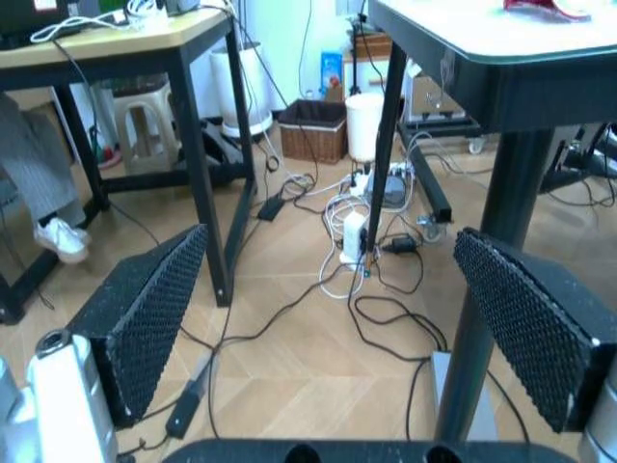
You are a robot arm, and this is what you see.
### Tell me how far into the scene pixel (512, 215) sits, measured from the camera. No need to be exact.
about 0.34 meters

### Tell me how far into the scene pixel (321, 28) sits, measured from the camera. No need to be exact.
about 2.39 meters

### Tell me how far into the scene pixel (540, 297) sits, measured from the camera. No need to be exact.
about 0.08 meters

### Tell me how far into the scene pixel (24, 150) sits, measured from the camera. No need to be exact.
about 1.12 meters

### Tell me how far into the scene pixel (538, 138) sits, measured from the camera. No need to be exact.
about 0.30 meters

### Tell me how far into the scene pixel (185, 204) sits, measured from the camera. No need to be exact.
about 1.77 meters

### Work out how far pixel (512, 215) is from pixel (185, 204). No need to be exact.
about 1.70 meters

